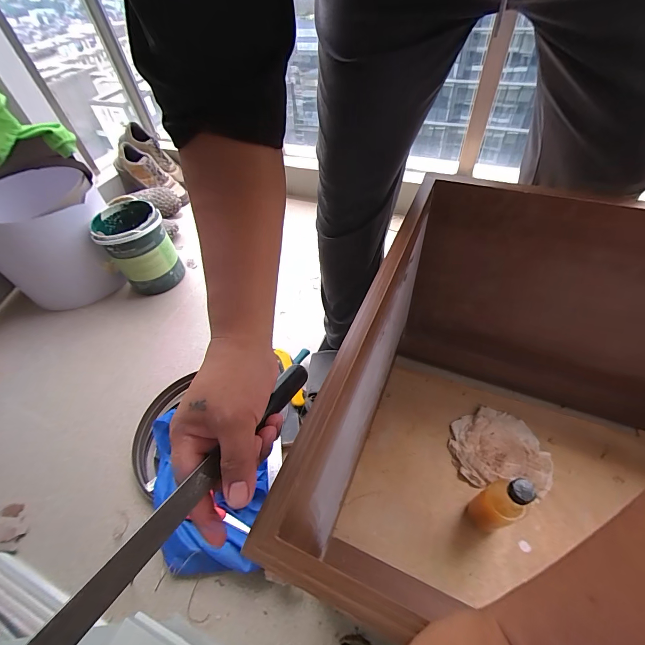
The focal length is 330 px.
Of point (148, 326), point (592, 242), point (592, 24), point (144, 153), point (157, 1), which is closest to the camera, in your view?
point (157, 1)

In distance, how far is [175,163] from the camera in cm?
127.3

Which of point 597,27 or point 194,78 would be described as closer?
point 194,78

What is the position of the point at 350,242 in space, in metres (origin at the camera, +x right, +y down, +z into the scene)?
(0.051, -0.145, 0.597)

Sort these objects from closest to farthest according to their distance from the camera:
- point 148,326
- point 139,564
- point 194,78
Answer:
point 139,564, point 194,78, point 148,326

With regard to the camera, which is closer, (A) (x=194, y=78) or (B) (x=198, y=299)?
(A) (x=194, y=78)

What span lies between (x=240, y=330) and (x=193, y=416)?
0.074m

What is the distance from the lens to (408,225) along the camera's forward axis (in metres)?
0.448

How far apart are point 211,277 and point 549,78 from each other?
49.1 centimetres

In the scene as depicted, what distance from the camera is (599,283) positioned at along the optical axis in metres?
0.528

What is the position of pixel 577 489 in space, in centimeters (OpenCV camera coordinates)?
(45.4, 29.8, 58.5)

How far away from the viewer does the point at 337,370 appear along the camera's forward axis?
0.312m

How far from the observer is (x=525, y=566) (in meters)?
0.529

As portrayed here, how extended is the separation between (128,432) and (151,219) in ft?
1.741

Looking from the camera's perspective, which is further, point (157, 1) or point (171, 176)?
point (171, 176)

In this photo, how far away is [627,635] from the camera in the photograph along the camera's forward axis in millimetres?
128

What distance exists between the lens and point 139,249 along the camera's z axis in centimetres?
87.6

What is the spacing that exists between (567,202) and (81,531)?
0.975m

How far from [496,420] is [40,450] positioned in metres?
0.976

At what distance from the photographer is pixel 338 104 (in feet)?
1.384

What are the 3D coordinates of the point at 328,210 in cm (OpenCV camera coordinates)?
(0.9, -18.3, 53.8)

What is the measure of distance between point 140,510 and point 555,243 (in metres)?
0.865

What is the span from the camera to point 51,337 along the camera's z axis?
0.909m
